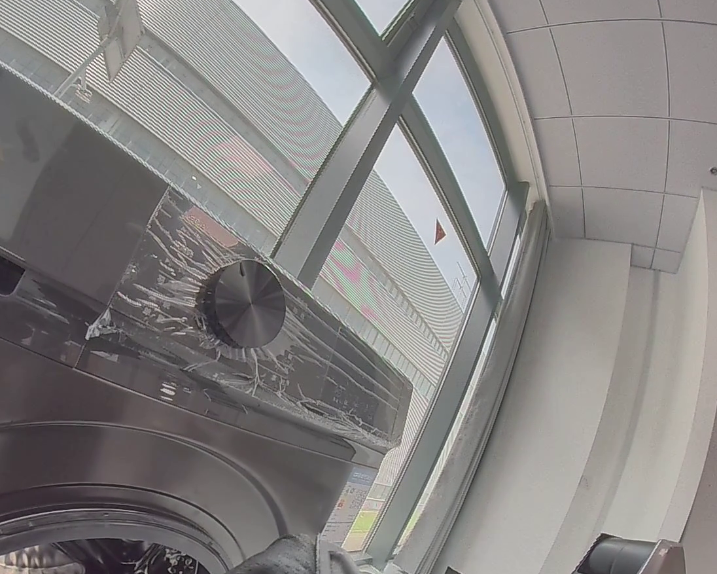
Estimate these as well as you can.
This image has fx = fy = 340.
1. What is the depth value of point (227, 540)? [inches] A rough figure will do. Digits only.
9
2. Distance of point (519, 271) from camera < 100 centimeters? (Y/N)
N
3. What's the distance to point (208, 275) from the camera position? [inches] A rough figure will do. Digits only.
8
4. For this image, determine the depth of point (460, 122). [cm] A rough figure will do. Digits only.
181
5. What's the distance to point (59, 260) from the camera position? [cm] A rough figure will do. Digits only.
13
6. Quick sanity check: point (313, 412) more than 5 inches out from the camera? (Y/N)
Y
